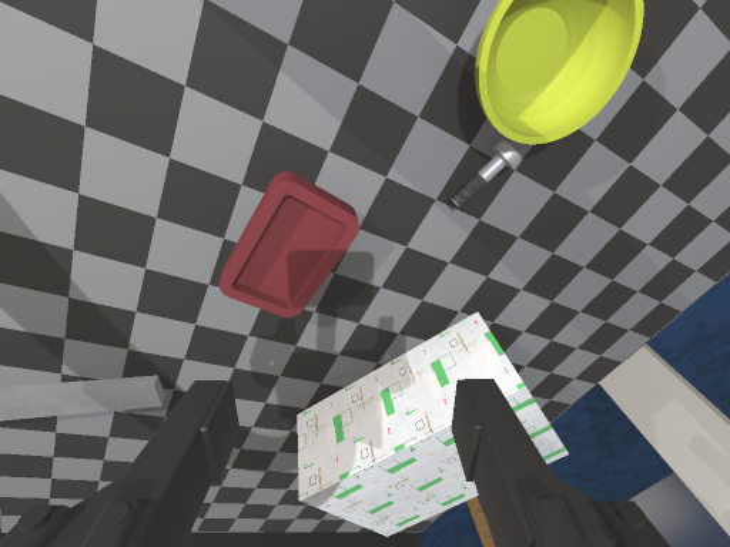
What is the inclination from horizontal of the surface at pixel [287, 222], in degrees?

0 deg.

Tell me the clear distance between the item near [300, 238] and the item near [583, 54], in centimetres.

9.9 cm.

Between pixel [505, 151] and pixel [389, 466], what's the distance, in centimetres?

26.6 cm.

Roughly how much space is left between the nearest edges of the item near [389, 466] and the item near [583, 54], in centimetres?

16.5 cm.

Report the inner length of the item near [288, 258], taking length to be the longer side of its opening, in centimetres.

8.4 cm.

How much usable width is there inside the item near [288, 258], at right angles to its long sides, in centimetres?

4.8 cm.

